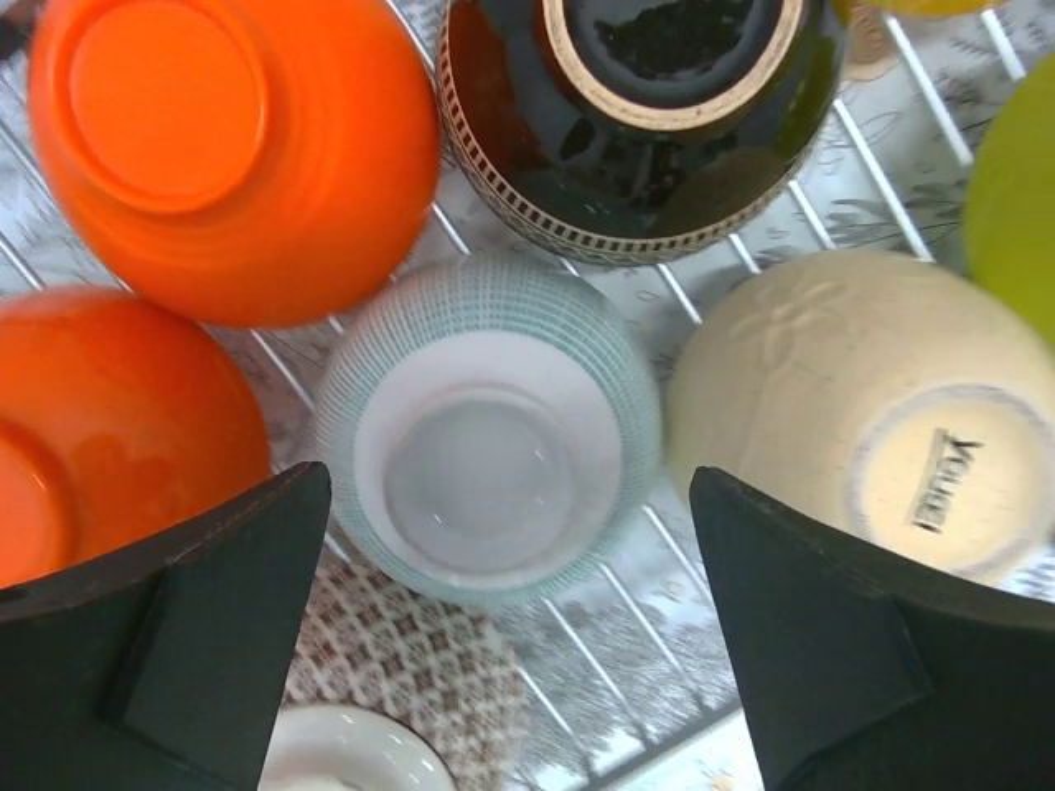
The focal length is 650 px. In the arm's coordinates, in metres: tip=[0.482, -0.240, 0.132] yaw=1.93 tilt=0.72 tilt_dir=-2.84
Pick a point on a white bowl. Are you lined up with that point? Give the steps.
White bowl: pixel (488, 432)
Spot straight below the gripper: (507, 473)
Gap right in the picture: about -0.005 m
Gap up in the picture: about 0.010 m
Picture right, in the arm's axes = (cos(yaw), sin(yaw)) = (cos(1.93), sin(1.93)) = (-0.352, 0.936)
Picture up, in the arm's axes = (-sin(yaw), cos(yaw)) = (-0.936, -0.352)
Move = gap right * picture right + gap up * picture up = -0.005 * (-0.352, 0.936) + 0.010 * (-0.936, -0.352) = (-0.008, -0.008) m
Target = tip + move = (0.482, -0.240) + (-0.008, -0.008) = (0.474, -0.248) m
Length of the move = sqrt((-0.008)^2 + (-0.008)^2) = 0.011 m
Lined up (within 0.02 m)? 0.011 < 0.02, so yes
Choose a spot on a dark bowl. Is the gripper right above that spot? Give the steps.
Dark bowl: pixel (623, 131)
Spot straight below the gripper: (507, 473)
Gap right in the picture: about 0.025 m
Gap up in the picture: about 0.077 m
Picture right, in the arm's axes = (cos(yaw), sin(yaw)) = (cos(1.93), sin(1.93)) = (-0.352, 0.936)
Picture up, in the arm's axes = (-sin(yaw), cos(yaw)) = (-0.936, -0.352)
Move = gap right * picture right + gap up * picture up = 0.025 * (-0.352, 0.936) + 0.077 * (-0.936, -0.352) = (-0.081, -0.004) m
Target = tip + move = (0.482, -0.240) + (-0.081, -0.004) = (0.401, -0.244) m
Length of the move = sqrt((-0.081)^2 + (-0.004)^2) = 0.081 m
Lined up (within 0.02 m)? 0.081 >= 0.02, so no
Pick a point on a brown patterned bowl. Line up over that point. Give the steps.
Brown patterned bowl: pixel (401, 655)
Spot straight below the gripper: (507, 473)
Gap right in the picture: about -0.032 m
Gap up in the picture: about -0.064 m
Picture right, in the arm's axes = (cos(yaw), sin(yaw)) = (cos(1.93), sin(1.93)) = (-0.352, 0.936)
Picture up, in the arm's axes = (-sin(yaw), cos(yaw)) = (-0.936, -0.352)
Move = gap right * picture right + gap up * picture up = -0.032 * (-0.352, 0.936) + (-0.064) * (-0.936, -0.352) = (0.071, -0.007) m
Target = tip + move = (0.482, -0.240) + (0.071, -0.007) = (0.553, -0.247) m
Length of the move = sqrt(0.071^2 + (-0.007)^2) = 0.071 m
Lined up to begin with (within 0.02 m)? 0.071 >= 0.02, so no
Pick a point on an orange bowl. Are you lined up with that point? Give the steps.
Orange bowl: pixel (239, 149)
Spot straight below the gripper: (507, 473)
Gap right in the picture: about -0.059 m
Gap up in the picture: about 0.074 m
Picture right, in the arm's axes = (cos(yaw), sin(yaw)) = (cos(1.93), sin(1.93)) = (-0.352, 0.936)
Picture up, in the arm's axes = (-sin(yaw), cos(yaw)) = (-0.936, -0.352)
Move = gap right * picture right + gap up * picture up = -0.059 * (-0.352, 0.936) + 0.074 * (-0.936, -0.352) = (-0.048, -0.081) m
Target = tip + move = (0.482, -0.240) + (-0.048, -0.081) = (0.434, -0.321) m
Length of the move = sqrt((-0.048)^2 + (-0.081)^2) = 0.094 m
Lined up (within 0.02 m)? 0.094 >= 0.02, so no
